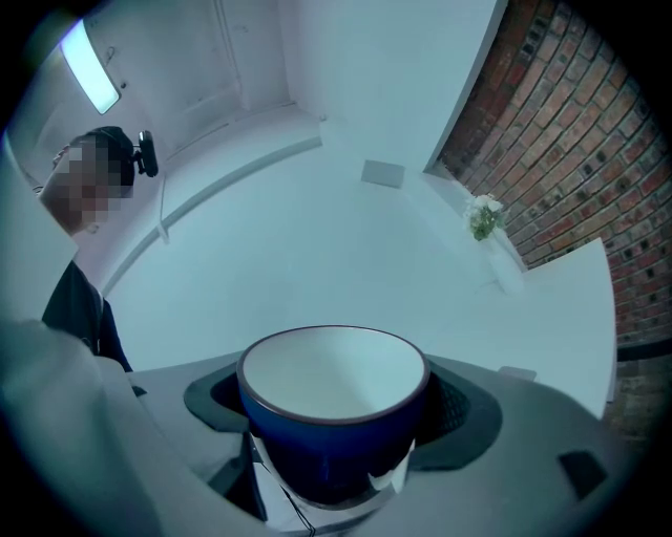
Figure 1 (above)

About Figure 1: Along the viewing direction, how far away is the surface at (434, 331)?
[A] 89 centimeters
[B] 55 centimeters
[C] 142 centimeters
B
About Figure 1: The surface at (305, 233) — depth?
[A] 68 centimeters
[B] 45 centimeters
A
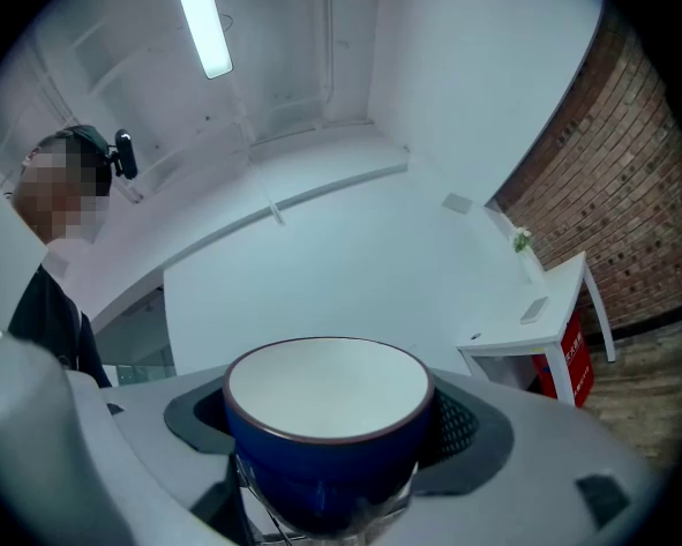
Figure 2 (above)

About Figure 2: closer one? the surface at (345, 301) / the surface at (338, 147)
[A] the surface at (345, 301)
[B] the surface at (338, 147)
A
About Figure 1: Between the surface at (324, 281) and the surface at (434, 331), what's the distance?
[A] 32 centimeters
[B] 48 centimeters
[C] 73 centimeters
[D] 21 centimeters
B
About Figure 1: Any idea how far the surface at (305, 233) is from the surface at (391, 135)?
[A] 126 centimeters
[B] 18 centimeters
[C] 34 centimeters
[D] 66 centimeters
D
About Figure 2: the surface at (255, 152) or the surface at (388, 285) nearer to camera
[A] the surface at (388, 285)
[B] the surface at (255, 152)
A
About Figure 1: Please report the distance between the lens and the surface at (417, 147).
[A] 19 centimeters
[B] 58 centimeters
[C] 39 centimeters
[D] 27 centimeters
B
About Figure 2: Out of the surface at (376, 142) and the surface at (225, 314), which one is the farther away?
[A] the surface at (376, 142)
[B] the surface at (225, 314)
A
